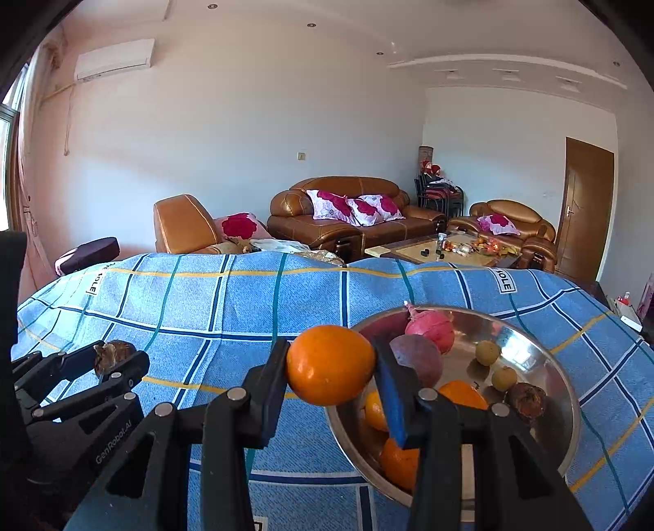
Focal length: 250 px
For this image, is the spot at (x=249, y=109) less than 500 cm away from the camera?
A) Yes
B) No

A) Yes

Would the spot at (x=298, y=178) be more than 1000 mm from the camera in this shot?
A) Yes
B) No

A) Yes

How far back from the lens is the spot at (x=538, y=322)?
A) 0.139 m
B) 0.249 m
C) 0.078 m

B) 0.249 m

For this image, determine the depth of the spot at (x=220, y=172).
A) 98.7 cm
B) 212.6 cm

B) 212.6 cm

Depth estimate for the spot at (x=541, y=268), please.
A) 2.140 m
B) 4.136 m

A) 2.140 m

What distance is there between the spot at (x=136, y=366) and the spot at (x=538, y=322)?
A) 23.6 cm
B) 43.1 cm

B) 43.1 cm

